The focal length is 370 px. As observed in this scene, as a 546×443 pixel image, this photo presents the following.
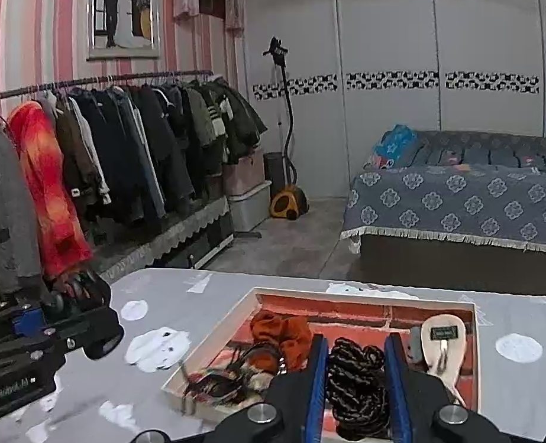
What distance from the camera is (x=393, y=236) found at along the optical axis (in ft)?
4.956

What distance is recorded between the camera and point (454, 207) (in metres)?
1.376

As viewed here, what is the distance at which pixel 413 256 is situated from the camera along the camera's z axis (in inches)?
59.28

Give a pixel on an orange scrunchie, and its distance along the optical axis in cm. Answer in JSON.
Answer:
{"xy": [281, 331], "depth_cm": 43.4}

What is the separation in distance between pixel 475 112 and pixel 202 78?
2.385 meters

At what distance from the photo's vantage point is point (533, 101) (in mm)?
2595

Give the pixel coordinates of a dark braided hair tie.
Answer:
(357, 393)

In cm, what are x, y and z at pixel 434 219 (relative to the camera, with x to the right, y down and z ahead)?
(66.9, -1.6, 142.1)

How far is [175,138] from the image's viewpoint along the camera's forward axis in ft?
6.728

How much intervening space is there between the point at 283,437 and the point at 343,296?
1.461 ft

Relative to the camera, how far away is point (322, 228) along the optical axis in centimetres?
297.8

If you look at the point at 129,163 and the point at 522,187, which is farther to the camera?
the point at 129,163

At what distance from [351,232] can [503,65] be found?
98.39 inches

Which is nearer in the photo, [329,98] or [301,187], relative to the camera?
[329,98]

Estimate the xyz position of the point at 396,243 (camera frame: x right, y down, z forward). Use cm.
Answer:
(53.2, 9.0, 151.4)

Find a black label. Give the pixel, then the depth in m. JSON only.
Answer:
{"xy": [443, 332], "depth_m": 0.366}

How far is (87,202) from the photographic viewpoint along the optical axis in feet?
5.133

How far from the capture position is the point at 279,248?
270.9 centimetres

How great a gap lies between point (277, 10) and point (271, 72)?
675mm

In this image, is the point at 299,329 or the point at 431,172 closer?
the point at 299,329
